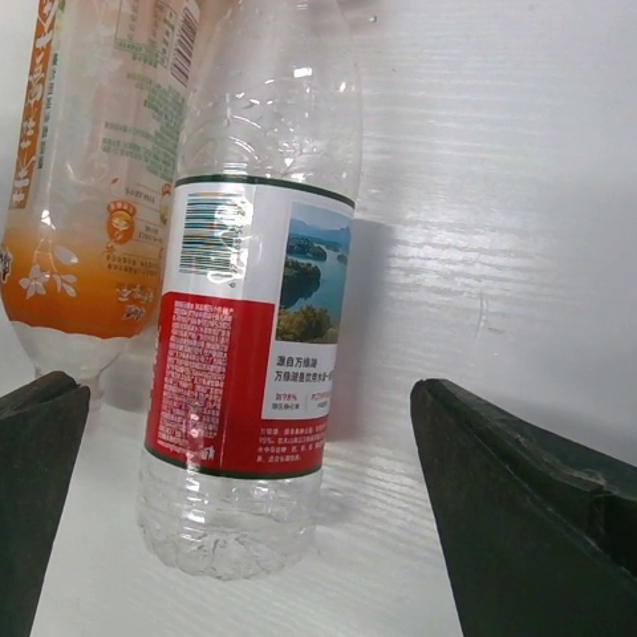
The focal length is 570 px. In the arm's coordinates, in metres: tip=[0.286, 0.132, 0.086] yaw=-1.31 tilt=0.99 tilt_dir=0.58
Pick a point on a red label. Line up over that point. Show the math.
Red label: pixel (211, 437)
Where the gripper would land: (285, 380)
Offset right in the image ≈ -0.020 m
Offset up in the image ≈ -0.017 m
Image right, in the arm's axes = (cos(yaw), sin(yaw)) = (cos(-1.31), sin(-1.31)) = (0.258, -0.966)
Image up, in the arm's axes = (-sin(yaw), cos(yaw)) = (0.966, 0.258)
Move = offset right · image right + offset up · image up = -0.020 · (0.258, -0.966) + (-0.017) · (0.966, 0.258) = (-0.022, 0.015) m
Target = tip + move = (0.286, 0.132) + (-0.022, 0.015) = (0.264, 0.147) m
Distance to move = √((-0.022)² + 0.015²) = 0.027 m
Lined up to begin with (within 0.02 m)? 0.027 ≥ 0.02, so no
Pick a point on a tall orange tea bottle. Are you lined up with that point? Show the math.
Tall orange tea bottle: pixel (113, 45)
Where the gripper would land: (285, 380)
Offset right in the image ≈ -0.070 m
Offset up in the image ≈ 0.119 m
Image right, in the arm's axes = (cos(yaw), sin(yaw)) = (cos(-1.31), sin(-1.31)) = (0.258, -0.966)
Image up, in the arm's axes = (-sin(yaw), cos(yaw)) = (0.966, 0.258)
Move = offset right · image right + offset up · image up = -0.070 · (0.258, -0.966) + 0.119 · (0.966, 0.258) = (0.097, 0.098) m
Target = tip + move = (0.286, 0.132) + (0.097, 0.098) = (0.383, 0.230) m
Distance to move = √(0.097² + 0.098²) = 0.138 m
Lined up (within 0.02 m)? 0.138 ≥ 0.02, so no
